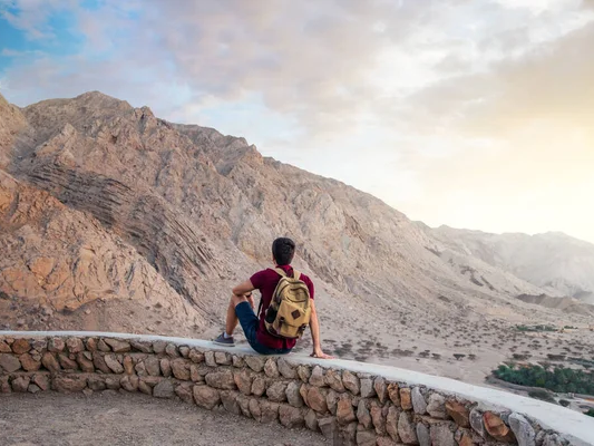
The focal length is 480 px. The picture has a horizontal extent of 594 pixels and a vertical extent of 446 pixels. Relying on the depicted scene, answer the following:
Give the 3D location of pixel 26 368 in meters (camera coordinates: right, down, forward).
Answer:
(-3.24, 1.74, 5.63)

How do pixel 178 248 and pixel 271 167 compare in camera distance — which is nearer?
pixel 178 248

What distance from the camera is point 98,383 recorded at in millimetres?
5562

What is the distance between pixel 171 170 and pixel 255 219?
19.8 feet

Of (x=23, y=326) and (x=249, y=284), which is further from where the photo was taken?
(x=23, y=326)

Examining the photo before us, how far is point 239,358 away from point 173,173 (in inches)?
995

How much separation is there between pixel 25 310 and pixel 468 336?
1962 centimetres

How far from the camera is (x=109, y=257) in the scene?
15.3 meters

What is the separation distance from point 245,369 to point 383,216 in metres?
55.5

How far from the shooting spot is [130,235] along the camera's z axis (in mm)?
21413

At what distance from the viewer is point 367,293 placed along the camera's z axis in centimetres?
3345

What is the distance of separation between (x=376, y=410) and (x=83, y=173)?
2207 centimetres

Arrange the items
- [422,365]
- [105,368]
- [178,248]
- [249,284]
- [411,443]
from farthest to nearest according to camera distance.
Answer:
1. [178,248]
2. [422,365]
3. [105,368]
4. [249,284]
5. [411,443]

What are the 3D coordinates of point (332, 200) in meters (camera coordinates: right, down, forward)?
(3.10, -1.99, 41.81)

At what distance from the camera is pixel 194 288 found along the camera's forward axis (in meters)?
19.8

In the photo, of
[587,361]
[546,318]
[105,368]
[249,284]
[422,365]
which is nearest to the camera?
[249,284]

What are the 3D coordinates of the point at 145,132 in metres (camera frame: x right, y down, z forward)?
(-9.78, -5.86, 30.53)

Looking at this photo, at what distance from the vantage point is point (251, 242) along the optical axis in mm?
28319

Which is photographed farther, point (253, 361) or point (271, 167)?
point (271, 167)

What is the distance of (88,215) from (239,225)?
12836 mm

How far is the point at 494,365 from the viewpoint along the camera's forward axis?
52.1ft

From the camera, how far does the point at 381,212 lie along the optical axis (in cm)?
6106

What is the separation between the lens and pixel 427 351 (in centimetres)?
1727
